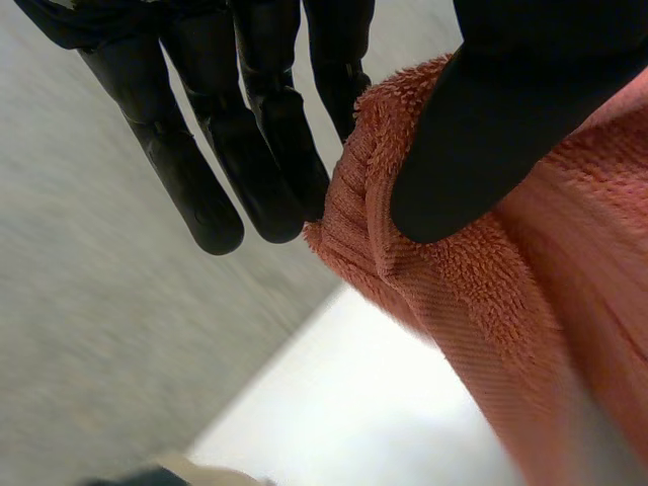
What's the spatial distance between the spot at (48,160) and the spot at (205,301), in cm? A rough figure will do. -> 31
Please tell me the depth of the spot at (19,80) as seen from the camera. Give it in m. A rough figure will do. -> 0.57
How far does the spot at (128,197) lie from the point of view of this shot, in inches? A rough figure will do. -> 24
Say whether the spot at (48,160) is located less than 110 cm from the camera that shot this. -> Yes
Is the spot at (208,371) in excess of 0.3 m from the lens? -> Yes
